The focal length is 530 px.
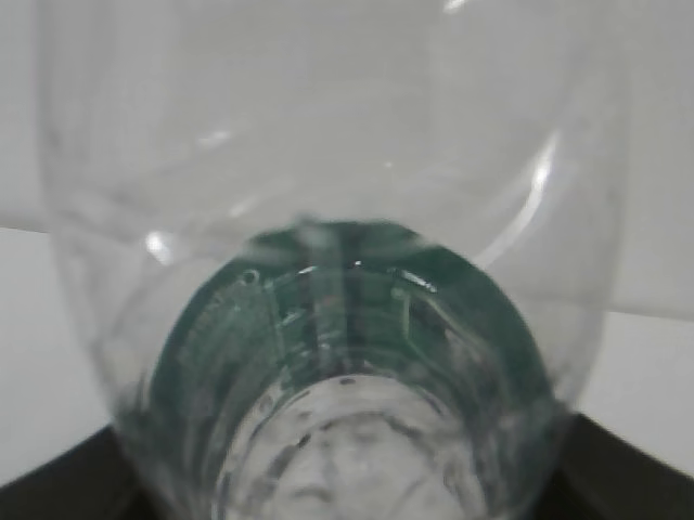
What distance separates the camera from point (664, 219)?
48.6 centimetres

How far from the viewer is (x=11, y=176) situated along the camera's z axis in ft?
1.966

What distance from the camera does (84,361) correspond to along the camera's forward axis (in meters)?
0.446

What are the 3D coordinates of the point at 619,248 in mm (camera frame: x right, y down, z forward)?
(256, 8, 508)

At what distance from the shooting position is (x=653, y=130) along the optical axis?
441 millimetres

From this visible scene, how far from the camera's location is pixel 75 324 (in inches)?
19.24

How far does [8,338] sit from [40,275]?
10.7cm

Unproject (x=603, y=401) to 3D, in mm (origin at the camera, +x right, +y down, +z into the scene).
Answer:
(198, 126, 419)

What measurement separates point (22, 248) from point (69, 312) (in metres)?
0.163

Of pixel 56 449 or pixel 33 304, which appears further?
pixel 33 304

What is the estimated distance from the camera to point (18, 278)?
21.71 inches

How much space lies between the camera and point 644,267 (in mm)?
517

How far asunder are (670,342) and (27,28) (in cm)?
66.2

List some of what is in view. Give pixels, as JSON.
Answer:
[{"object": "Nongfu Spring water bottle", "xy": [347, 358]}]

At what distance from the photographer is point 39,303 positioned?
51.5 centimetres

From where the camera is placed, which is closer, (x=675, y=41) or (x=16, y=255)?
(x=675, y=41)

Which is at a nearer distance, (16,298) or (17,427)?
(17,427)

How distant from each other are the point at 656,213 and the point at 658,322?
109 mm
